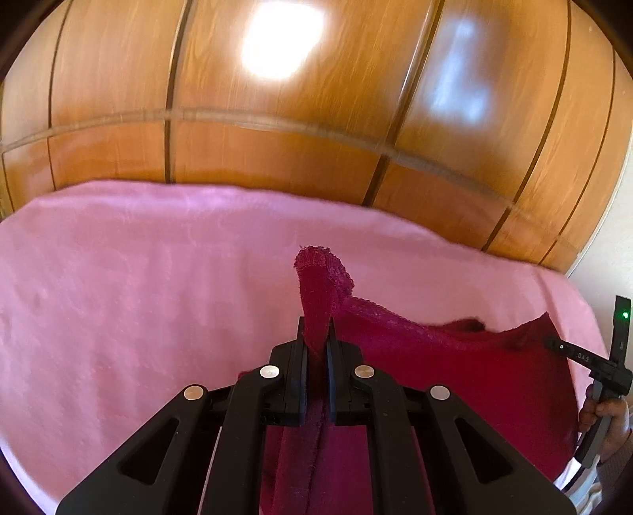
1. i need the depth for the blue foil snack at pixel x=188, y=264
I'd need a view that shows the blue foil snack, and this one doesn't.
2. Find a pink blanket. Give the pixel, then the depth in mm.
x=139, y=297, 191 mm
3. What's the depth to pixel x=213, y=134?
338 mm
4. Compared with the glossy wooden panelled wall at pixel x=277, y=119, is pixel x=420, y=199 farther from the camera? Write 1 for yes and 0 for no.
1
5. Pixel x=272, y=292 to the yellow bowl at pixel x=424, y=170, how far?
I can't tell, because I don't see any yellow bowl.
